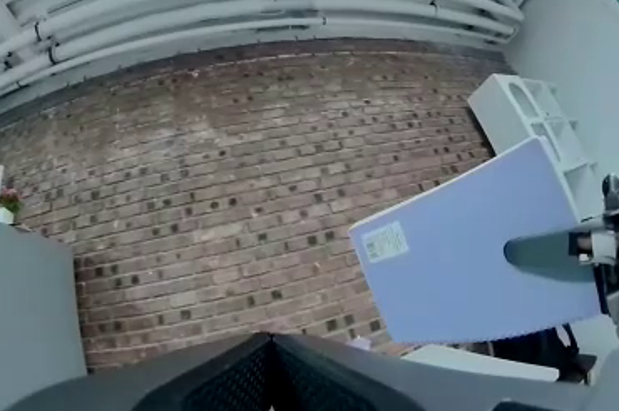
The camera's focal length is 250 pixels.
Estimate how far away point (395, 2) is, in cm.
123.2
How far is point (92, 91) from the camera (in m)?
1.194
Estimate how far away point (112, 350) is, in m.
0.832
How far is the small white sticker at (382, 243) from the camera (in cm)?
32.1
